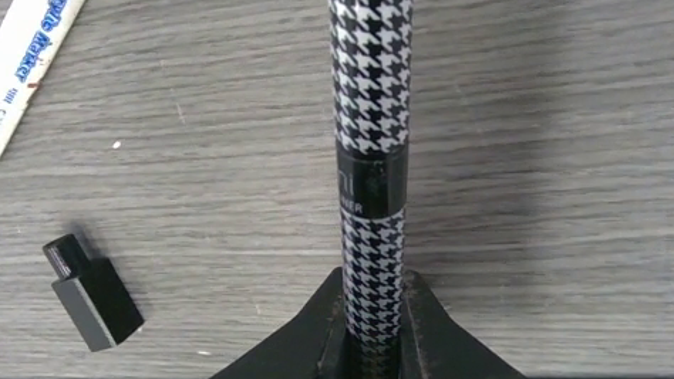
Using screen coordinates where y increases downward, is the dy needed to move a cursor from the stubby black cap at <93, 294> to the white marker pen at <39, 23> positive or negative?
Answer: Negative.
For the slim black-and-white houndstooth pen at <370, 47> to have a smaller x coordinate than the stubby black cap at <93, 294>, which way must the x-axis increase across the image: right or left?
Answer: Left.
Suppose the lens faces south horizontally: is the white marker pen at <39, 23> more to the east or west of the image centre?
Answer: East.
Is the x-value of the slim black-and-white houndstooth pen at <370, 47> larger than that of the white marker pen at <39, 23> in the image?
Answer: Yes.
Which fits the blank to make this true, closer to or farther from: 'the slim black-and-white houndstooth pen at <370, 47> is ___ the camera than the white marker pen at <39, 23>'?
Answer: Closer to.
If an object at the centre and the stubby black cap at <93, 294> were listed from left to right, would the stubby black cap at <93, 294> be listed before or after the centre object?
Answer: Before.
